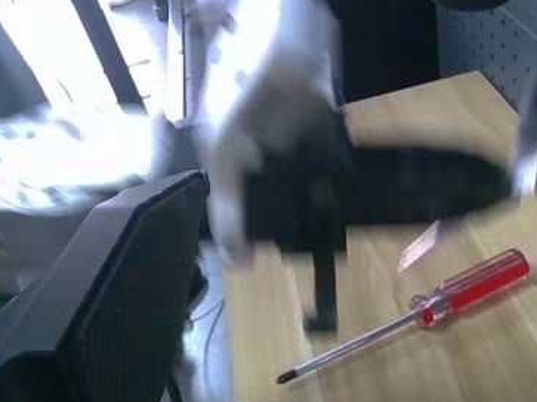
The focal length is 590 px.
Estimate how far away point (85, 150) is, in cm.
22.4
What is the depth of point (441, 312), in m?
0.39
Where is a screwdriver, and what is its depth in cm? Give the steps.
Location: (468, 288)
Edge pixels: (281, 384), (525, 259)
Size in the image = sqrt((525 - 281)^2 + (384 - 259)^2) = 274 px
True size ≈ 18.2 cm
Distance from the camera = focal length * true size / size in the image = 590 * 18.2 / 274 = 39.2 cm
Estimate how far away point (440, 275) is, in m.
0.43
